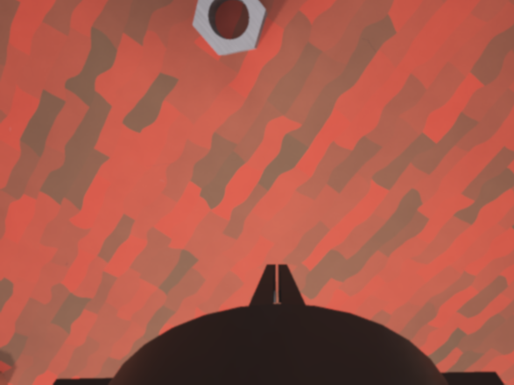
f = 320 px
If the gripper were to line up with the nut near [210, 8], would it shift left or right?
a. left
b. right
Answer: a
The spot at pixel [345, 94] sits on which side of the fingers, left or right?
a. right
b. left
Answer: a
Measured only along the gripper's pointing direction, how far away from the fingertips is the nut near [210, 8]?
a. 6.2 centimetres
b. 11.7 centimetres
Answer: a
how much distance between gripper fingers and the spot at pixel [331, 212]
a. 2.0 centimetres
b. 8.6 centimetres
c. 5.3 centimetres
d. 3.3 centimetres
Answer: b
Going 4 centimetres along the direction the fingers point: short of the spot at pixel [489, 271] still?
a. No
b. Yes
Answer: b
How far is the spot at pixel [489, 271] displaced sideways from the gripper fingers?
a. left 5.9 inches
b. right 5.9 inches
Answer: b
